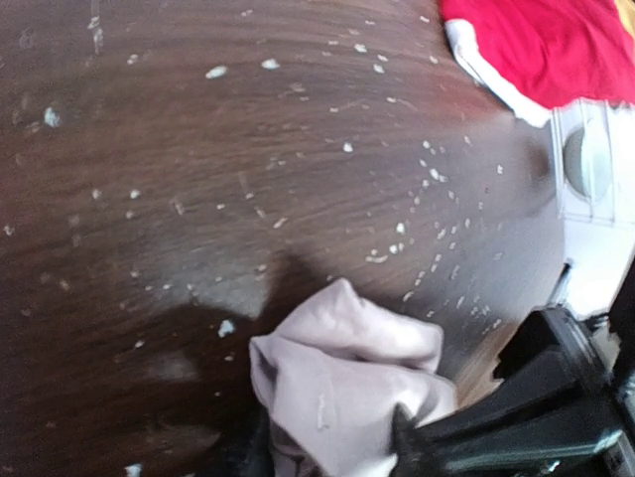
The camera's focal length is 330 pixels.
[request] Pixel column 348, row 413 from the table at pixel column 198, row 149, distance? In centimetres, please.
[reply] Roughly 7.6 cm
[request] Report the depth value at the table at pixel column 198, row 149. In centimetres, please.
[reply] Roughly 7.9 cm
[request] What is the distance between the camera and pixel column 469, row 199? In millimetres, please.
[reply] Roughly 184 mm
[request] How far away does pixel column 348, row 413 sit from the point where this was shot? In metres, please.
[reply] Roughly 0.075 m
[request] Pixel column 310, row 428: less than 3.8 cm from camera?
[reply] Nope
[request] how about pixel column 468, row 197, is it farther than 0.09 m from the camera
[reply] Yep
